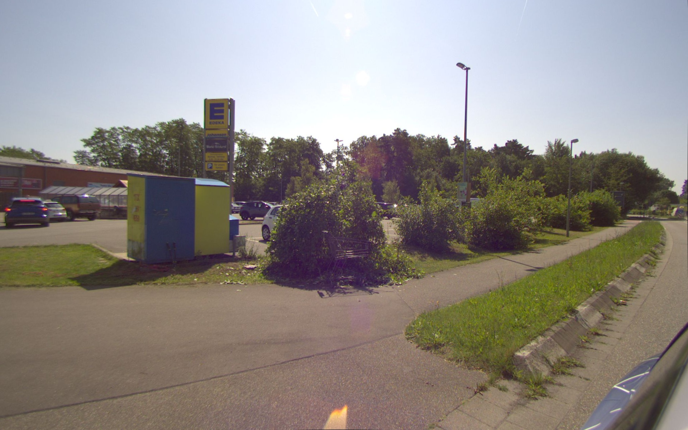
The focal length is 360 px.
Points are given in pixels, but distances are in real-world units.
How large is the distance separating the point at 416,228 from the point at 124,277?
10.5 meters

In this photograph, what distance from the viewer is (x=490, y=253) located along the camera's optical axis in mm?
14101

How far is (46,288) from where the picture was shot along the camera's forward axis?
21.3ft

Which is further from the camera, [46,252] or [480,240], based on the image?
[480,240]

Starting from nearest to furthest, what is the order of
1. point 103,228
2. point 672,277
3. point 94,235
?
1. point 672,277
2. point 94,235
3. point 103,228

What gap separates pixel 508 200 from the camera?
18694 millimetres

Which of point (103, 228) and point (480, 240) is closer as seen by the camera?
point (480, 240)

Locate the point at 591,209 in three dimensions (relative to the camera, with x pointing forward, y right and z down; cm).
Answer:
(3938, 2794, -21)

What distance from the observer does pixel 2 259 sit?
8696mm

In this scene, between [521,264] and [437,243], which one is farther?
[437,243]

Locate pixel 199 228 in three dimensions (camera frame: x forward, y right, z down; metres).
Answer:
(9.51, -3.73, 0.44)

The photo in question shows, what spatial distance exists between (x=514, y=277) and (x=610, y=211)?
41554 millimetres

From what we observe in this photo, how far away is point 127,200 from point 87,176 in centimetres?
5107

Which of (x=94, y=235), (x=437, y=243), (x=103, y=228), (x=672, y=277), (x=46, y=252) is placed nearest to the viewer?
(x=672, y=277)

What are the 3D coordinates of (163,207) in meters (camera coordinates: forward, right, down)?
(8.50, -4.19, -0.08)

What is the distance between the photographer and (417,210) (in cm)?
1380

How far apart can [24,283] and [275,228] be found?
500cm

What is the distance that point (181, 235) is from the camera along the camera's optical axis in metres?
8.85

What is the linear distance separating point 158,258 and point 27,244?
664 cm

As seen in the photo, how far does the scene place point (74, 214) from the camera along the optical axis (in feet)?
87.9

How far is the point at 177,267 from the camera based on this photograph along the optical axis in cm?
844

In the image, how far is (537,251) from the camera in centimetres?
1437

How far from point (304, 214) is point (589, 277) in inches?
241
